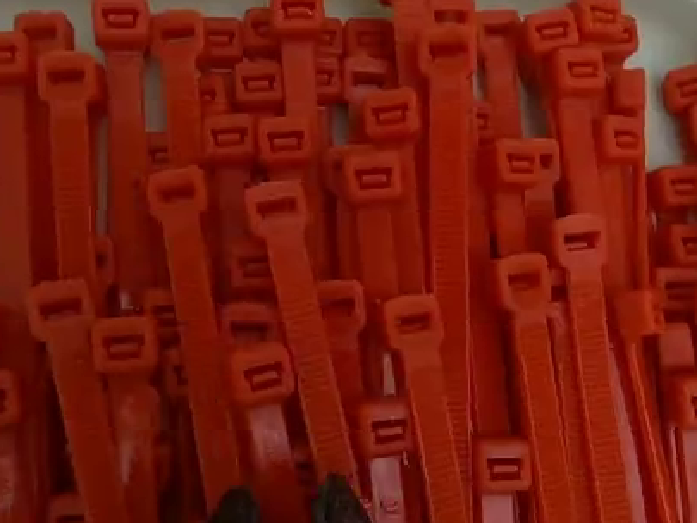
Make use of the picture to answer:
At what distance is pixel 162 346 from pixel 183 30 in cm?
5.5

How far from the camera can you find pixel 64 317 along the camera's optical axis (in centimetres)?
9.7

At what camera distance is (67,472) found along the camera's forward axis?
9.6 cm

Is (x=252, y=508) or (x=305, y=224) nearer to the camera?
(x=252, y=508)

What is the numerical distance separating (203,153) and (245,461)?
50 mm

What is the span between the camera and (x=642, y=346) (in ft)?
0.391

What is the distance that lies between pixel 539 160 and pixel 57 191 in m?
0.083

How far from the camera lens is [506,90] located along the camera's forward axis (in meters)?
0.129

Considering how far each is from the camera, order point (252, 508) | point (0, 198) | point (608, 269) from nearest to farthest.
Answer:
1. point (252, 508)
2. point (0, 198)
3. point (608, 269)

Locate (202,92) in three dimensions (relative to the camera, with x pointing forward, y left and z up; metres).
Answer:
(0.114, 0.025, 0.029)

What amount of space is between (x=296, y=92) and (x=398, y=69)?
0.018 m

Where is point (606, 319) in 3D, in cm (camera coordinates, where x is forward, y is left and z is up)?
(11.8, -4.3, -1.0)

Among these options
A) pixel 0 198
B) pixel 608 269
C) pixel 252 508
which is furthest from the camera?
pixel 608 269

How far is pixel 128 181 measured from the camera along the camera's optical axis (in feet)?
0.348

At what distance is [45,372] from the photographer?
0.096 meters

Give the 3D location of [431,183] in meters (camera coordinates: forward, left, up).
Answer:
(0.110, -0.013, 0.013)

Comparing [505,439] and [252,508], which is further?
[505,439]

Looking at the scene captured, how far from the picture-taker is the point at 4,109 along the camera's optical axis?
0.104m

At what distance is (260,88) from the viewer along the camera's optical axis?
0.115 metres

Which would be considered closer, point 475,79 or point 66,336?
point 66,336

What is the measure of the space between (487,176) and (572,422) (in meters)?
0.043

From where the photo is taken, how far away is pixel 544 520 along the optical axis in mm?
107

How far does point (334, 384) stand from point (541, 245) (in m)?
0.044
